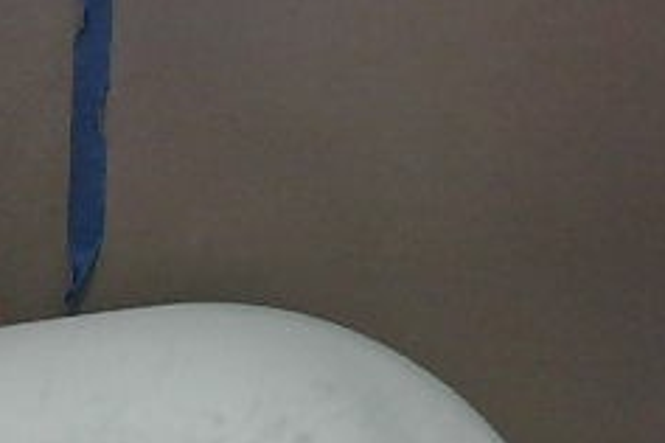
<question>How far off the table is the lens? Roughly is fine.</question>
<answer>35 centimetres</answer>
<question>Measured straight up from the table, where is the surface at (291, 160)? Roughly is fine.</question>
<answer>0 centimetres</answer>
